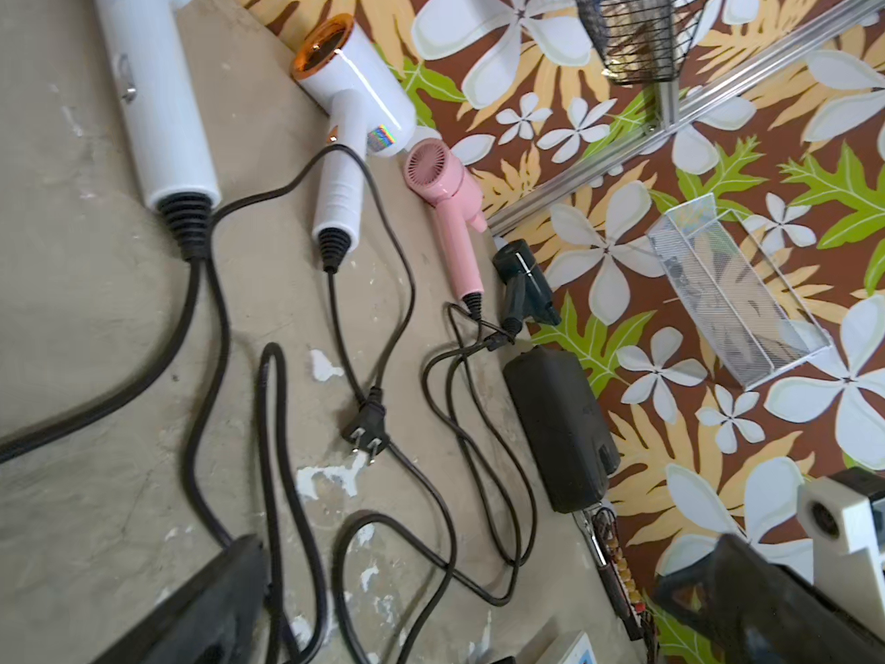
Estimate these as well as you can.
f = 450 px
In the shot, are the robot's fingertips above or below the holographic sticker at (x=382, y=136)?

below

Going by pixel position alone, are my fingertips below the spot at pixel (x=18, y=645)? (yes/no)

no

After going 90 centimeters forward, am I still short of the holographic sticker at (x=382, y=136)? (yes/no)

no

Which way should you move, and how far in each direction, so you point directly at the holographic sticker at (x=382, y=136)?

left by 11.5 centimeters, up by 2.4 centimeters

